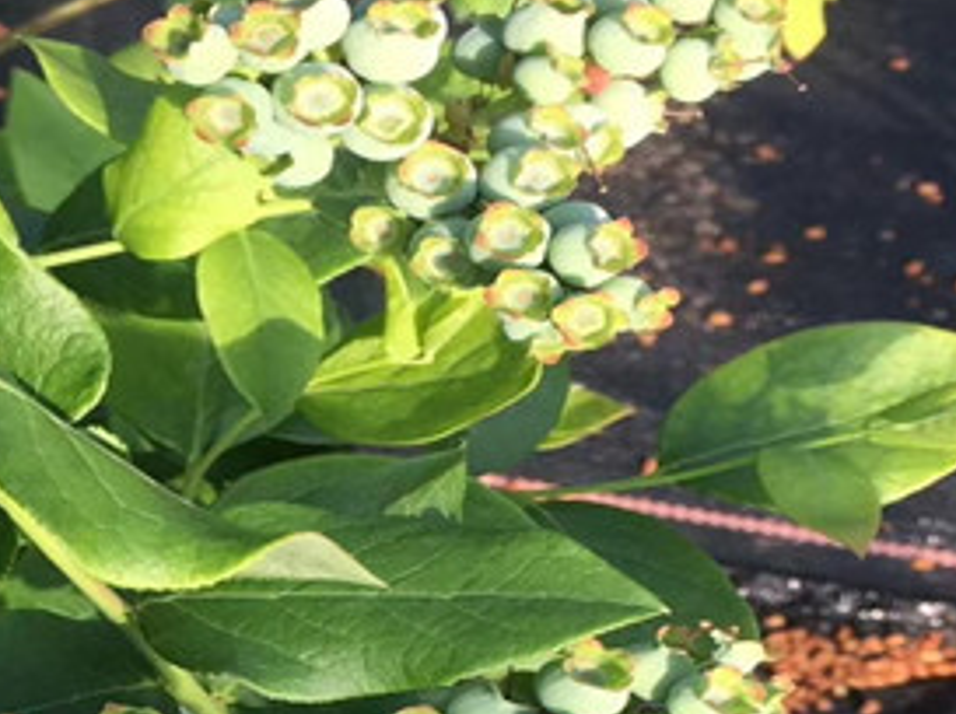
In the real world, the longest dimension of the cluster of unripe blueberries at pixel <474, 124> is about two inches.
